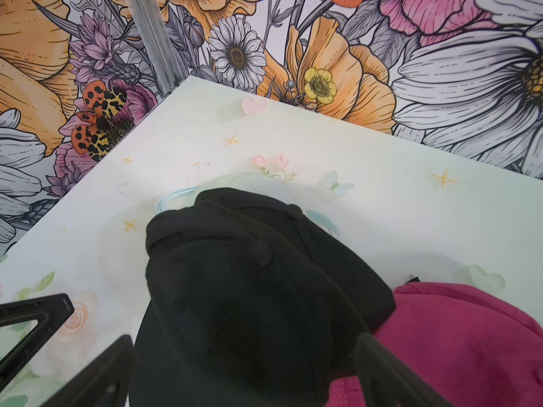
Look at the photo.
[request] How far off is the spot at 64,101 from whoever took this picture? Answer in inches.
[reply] 13.6in.
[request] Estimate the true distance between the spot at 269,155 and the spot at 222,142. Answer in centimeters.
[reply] 9.0cm.
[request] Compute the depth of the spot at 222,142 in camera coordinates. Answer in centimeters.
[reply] 40.6cm.
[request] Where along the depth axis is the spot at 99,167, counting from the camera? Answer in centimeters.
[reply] 38.4cm.
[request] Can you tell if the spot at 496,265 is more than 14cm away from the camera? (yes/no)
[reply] Yes.
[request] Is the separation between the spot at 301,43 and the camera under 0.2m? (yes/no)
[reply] No.
